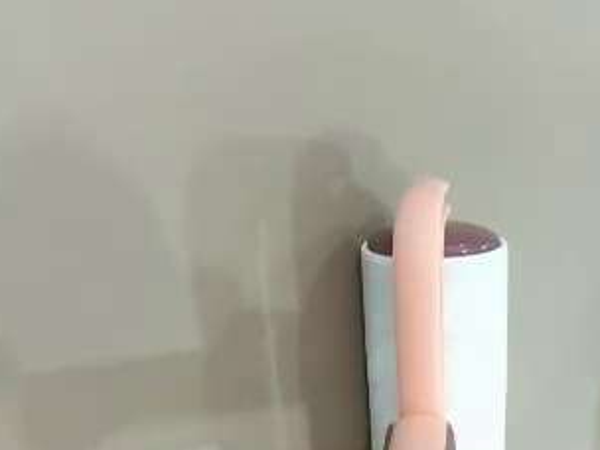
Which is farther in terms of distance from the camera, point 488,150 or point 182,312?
point 488,150

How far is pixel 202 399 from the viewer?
0.187 metres

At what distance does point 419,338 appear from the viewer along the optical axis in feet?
0.546

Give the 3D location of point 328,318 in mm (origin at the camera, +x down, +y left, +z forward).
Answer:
(29, -9, 223)

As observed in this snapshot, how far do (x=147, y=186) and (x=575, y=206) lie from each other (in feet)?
0.843

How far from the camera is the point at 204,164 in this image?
183 mm

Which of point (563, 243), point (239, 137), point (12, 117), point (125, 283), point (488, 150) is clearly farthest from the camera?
point (563, 243)

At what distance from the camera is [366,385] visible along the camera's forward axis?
239 mm

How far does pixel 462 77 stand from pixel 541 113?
7.2 cm

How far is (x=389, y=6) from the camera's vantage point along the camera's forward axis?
232 mm

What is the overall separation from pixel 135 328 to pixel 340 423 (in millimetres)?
90

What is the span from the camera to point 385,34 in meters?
0.231

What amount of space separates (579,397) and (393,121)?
0.793 feet

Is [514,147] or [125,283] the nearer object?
[125,283]

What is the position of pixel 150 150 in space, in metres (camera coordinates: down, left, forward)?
(-0.018, 0.036, 0.171)

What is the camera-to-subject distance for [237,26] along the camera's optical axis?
0.187 metres

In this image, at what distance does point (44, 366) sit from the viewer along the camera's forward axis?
0.153 meters

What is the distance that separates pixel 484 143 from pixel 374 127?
0.073m

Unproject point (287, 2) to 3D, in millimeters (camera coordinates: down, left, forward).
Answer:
(-63, 5, 199)

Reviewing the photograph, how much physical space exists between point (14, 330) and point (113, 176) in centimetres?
4.2

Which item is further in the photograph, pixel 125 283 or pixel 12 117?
pixel 125 283

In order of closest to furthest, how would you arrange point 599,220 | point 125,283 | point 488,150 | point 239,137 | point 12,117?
point 12,117
point 125,283
point 239,137
point 488,150
point 599,220

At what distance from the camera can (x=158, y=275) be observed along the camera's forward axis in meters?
0.175
